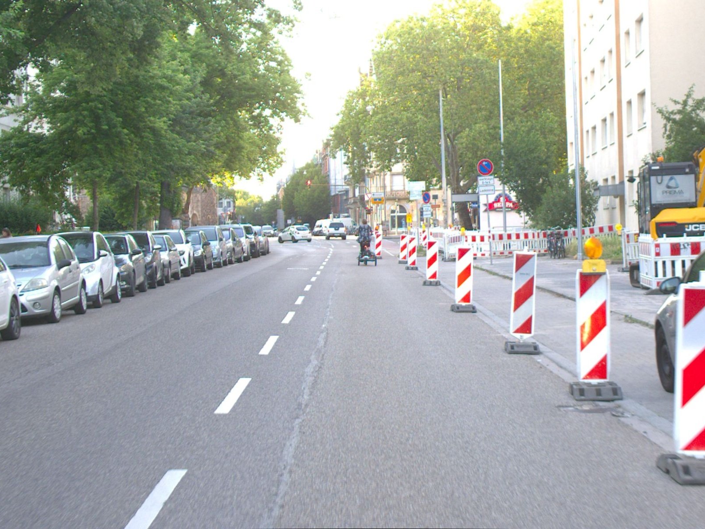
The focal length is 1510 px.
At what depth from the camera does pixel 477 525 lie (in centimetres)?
799

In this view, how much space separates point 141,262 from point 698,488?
26.4m

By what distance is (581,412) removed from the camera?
1303cm

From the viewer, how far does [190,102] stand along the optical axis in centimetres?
5830

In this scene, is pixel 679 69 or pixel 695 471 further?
pixel 679 69

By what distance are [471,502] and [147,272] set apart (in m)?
26.9

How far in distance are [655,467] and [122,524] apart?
12.1 feet

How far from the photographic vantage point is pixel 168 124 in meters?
57.1

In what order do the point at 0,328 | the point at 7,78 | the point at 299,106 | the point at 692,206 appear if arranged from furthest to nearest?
the point at 299,106, the point at 7,78, the point at 692,206, the point at 0,328

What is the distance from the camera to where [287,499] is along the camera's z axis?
8718mm

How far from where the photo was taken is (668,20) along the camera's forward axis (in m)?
53.0

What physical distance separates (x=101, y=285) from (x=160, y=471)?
811 inches

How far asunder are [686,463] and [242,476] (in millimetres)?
2760

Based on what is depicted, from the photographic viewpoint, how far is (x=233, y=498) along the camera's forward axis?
8.64 metres

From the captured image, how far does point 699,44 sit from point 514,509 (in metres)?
46.8

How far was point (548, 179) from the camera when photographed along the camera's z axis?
7595cm

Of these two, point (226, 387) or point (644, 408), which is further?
point (226, 387)

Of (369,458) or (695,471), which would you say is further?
(369,458)

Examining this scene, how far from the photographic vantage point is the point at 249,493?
8880 mm

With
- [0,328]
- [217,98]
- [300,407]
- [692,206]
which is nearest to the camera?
[300,407]

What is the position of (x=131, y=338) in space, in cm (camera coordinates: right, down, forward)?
(-295, 98, 2026)

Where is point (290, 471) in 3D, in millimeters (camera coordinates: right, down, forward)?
(-403, 1335, 9818)

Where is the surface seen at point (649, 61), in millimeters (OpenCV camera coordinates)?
(11273, -7663, 57193)
